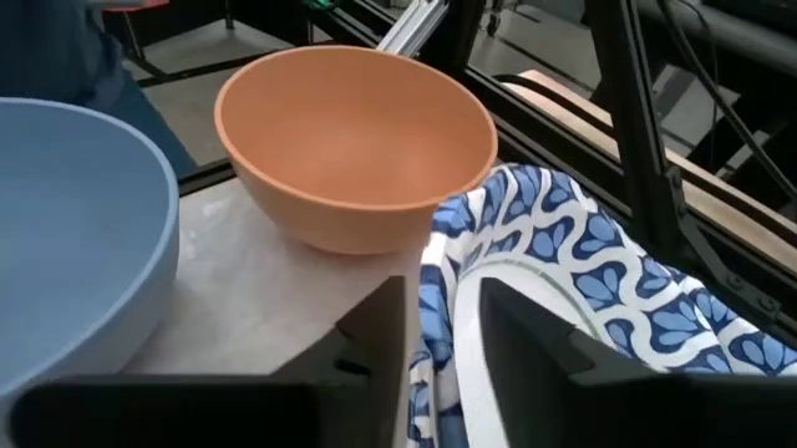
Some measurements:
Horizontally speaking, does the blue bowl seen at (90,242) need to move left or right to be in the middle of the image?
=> right
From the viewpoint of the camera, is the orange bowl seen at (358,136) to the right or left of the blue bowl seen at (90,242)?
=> right
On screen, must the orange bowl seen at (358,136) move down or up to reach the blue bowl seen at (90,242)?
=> down
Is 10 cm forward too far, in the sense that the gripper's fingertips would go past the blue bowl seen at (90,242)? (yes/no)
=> yes
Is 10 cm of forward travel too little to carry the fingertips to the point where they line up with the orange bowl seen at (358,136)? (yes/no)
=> yes
